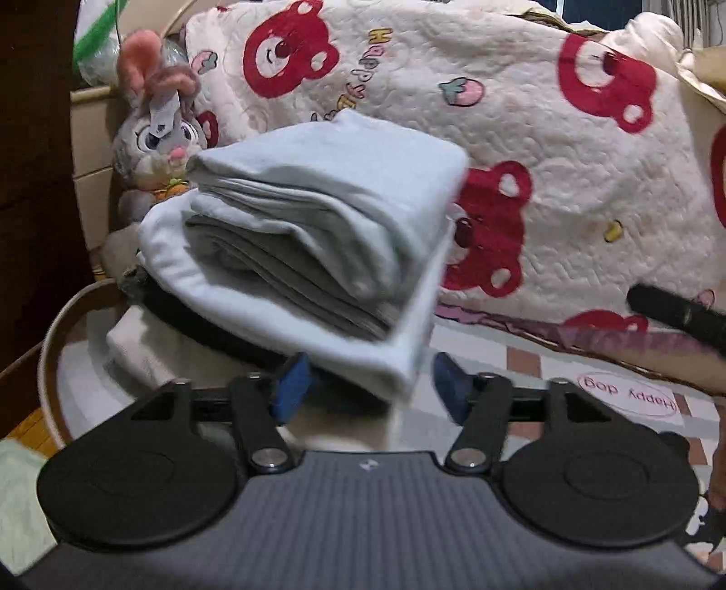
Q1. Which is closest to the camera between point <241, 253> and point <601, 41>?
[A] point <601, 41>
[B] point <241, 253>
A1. B

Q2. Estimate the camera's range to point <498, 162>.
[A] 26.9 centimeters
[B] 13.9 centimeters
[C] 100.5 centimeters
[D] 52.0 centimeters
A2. D

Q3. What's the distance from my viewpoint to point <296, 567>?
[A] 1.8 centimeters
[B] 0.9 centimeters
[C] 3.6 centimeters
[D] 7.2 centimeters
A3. C

